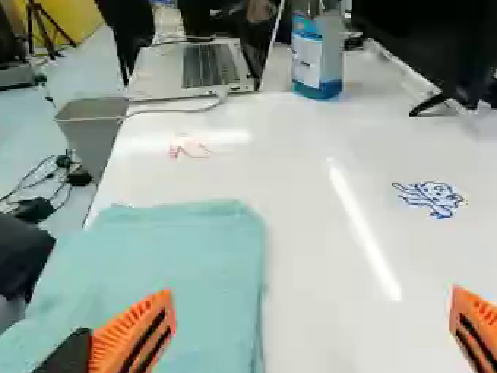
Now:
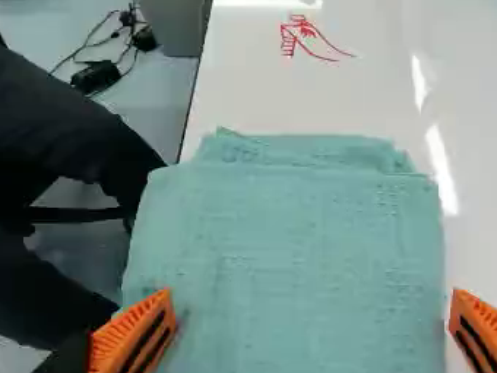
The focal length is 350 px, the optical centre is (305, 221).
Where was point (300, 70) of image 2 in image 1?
[181, 166]
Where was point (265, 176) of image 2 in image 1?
[144, 229]
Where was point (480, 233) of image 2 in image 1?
[296, 245]
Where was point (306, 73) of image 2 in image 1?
[185, 168]
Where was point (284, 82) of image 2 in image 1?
[167, 174]
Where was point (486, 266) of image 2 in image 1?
[298, 263]
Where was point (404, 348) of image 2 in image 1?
[230, 312]
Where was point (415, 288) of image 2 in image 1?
[243, 278]
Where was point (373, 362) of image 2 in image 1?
[207, 323]
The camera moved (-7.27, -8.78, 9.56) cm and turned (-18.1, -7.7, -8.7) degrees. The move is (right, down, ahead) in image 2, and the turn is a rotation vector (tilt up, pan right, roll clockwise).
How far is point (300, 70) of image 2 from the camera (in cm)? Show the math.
Same point in image 1: (181, 166)
Lens distortion: small
Corrected for the turn = (181, 166) rotated by (18.1, 7.7, 8.7) degrees = (240, 31)
Parallax in x = 240 - 300 = -60 px
Pixels from centre = 240 - 305 = -65 px
Depth = (focal length × move right - pixels from centre × move ahead) / parallax = (350 × (-7.27) - (-65) × 9.56) / (-60) = (-2544.5 - (-621.4)) / (-60) = -1923.1 / (-60) = 32.1 cm
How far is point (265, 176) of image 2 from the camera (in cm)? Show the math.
Same point in image 1: (144, 229)
Lens distortion: small
Corrected for the turn = (144, 229) rotated by (18.1, 7.7, 8.7) degrees = (200, 97)
Parallax in y = 97 - 176 = -79 px
Pixels from centre = 97 - 221 = -124 px
Depth = (focal length × move down - pixels from centre × move ahead) / parallax = (350 × (-8.78) - (-124) × 9.56) / (-79) = (-3073 - (-1185.44)) / (-79) = -1887.56 / (-79) = 23.9 cm
